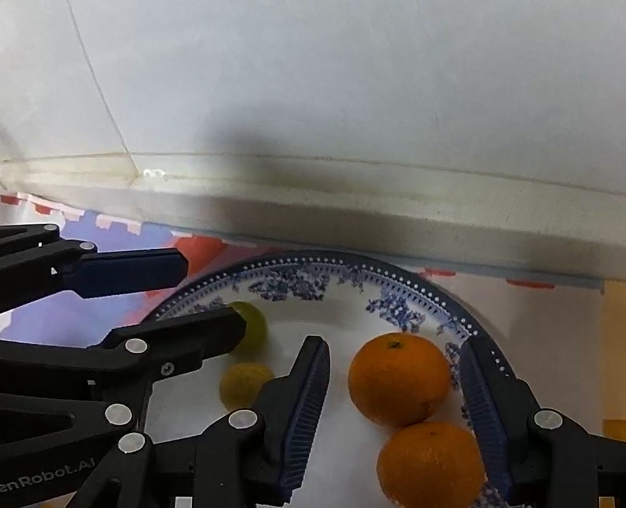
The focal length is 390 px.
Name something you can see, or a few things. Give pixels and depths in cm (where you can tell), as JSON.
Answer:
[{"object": "green fruit", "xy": [253, 324]}, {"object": "small yellow fruit", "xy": [243, 383], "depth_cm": 16.6}, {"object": "blue-and-white plate", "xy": [438, 298], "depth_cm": 18.1}]

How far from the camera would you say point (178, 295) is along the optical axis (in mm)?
220

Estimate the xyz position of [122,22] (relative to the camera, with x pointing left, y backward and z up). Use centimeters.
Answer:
(11.3, -16.8, 12.2)

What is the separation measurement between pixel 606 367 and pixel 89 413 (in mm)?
208

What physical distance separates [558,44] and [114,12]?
0.720 ft

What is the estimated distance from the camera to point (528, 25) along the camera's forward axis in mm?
107

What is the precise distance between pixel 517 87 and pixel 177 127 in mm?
187

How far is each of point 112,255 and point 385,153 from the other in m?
0.132

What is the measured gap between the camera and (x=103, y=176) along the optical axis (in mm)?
277

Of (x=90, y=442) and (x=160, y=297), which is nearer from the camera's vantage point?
(x=90, y=442)

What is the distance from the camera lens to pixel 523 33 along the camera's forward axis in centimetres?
11.0

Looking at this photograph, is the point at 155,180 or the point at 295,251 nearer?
the point at 295,251

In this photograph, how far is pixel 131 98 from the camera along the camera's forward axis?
0.692 ft

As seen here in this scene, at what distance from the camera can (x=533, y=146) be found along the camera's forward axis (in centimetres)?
14.4

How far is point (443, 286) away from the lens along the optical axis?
18.9cm

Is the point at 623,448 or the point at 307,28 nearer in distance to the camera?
the point at 623,448

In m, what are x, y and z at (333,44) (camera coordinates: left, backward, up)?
(-0.005, -0.145, 0.087)

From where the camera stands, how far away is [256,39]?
0.155m
